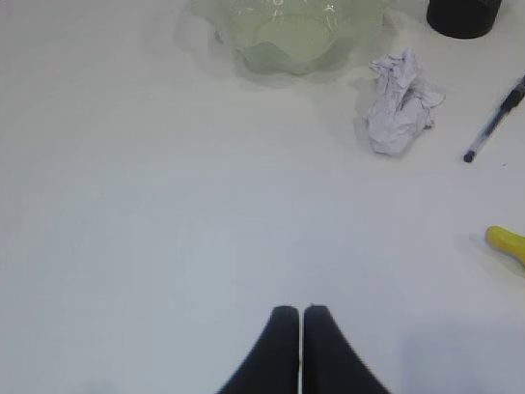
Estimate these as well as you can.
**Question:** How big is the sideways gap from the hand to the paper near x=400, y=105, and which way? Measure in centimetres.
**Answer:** right by 10.0

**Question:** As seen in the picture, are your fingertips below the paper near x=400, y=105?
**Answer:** yes

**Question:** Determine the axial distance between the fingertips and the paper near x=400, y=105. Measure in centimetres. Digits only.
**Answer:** 36.7

